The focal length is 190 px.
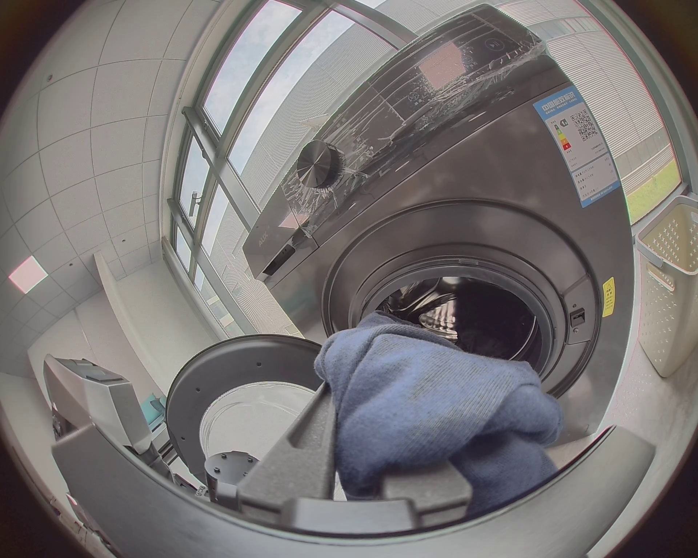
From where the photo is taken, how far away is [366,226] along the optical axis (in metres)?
0.23

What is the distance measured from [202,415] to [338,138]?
492mm

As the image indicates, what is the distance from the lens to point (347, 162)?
7.60 inches

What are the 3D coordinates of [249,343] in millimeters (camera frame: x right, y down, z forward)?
(-178, 116, 303)

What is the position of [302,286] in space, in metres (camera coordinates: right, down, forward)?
(-0.086, 0.015, 0.342)

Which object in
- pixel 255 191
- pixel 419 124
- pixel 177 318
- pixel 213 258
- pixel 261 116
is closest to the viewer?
pixel 419 124

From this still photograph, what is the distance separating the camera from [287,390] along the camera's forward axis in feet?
0.99

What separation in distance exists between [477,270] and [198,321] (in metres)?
4.03

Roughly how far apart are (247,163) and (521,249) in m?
1.72

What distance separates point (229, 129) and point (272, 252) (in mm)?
1599

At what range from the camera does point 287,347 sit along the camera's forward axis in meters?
0.32

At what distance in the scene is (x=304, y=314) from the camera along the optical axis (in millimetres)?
382

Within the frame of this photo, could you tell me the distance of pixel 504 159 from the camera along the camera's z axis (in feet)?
0.41

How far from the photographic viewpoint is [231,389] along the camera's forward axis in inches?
10.69

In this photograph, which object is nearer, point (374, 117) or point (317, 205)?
point (374, 117)

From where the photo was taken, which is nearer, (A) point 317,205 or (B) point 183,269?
(A) point 317,205

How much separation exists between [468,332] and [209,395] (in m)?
0.56

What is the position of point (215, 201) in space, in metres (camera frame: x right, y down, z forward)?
(-1.407, -0.811, 1.634)

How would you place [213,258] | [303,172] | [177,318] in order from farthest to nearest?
[177,318] → [213,258] → [303,172]

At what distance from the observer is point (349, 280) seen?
289mm

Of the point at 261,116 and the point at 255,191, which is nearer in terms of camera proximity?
the point at 261,116

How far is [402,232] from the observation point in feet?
0.70

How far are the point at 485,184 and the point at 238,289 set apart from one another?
2492 mm
